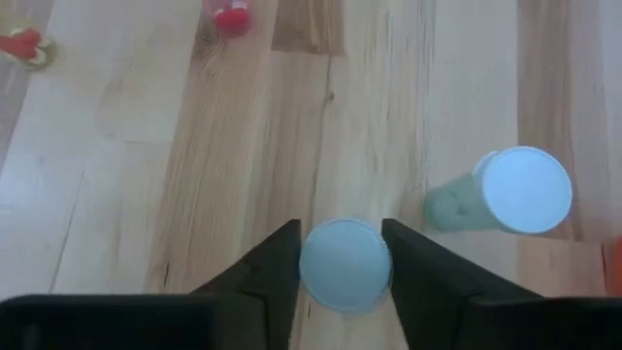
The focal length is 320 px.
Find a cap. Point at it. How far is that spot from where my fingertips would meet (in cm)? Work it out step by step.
Where the fingertips would meet: at (342, 230), depth ≈ 10.9 cm
Cap: at (344, 256), depth ≈ 9.0 cm
Ahead = object depth − fingertip depth = 9.0 − 10.9 = -1.9 cm
Right of the fingertips ≈ -0.1 cm
Down from the fingertips ≈ 0.4 cm
Straight-line distance = √(ahead² + right² + down²) = √((-1.9)² + (-0.1)² + 0.4²) = 1.9 cm
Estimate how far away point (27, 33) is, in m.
0.17
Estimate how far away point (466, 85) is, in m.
0.16
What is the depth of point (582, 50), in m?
0.17
